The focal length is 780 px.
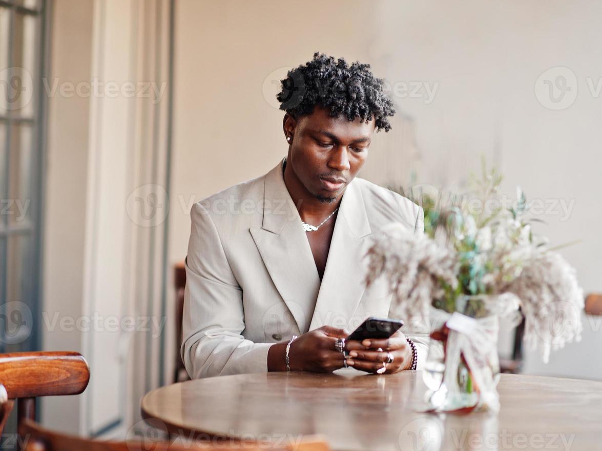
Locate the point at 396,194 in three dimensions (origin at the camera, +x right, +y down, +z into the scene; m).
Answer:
(0.30, -0.10, 2.42)

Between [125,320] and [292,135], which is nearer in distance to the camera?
[292,135]

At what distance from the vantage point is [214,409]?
1.56 m

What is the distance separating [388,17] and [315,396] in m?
3.69

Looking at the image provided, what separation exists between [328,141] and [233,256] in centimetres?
41

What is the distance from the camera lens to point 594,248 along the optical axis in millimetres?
4725

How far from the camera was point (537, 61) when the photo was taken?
15.6ft

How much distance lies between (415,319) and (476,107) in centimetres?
349

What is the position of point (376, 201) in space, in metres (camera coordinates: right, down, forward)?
(0.23, -0.07, 2.37)

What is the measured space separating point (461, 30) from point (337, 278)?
3.14 metres

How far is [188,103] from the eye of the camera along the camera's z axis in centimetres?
508

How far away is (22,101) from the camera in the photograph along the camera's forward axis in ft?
11.7

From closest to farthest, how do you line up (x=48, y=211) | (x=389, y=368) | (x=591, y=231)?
(x=389, y=368), (x=48, y=211), (x=591, y=231)

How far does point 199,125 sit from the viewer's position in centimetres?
508

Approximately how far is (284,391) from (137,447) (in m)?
0.68

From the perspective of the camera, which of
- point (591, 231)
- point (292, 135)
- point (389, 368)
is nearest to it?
point (389, 368)

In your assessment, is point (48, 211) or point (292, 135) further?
point (48, 211)

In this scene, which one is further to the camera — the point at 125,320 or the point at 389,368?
the point at 125,320

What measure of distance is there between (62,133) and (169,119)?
1.25 metres

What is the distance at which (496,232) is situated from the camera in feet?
5.08

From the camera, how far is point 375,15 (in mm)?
4941

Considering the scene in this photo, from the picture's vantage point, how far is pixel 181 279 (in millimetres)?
4221

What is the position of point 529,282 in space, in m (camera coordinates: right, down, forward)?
(0.44, 0.11, 1.51)
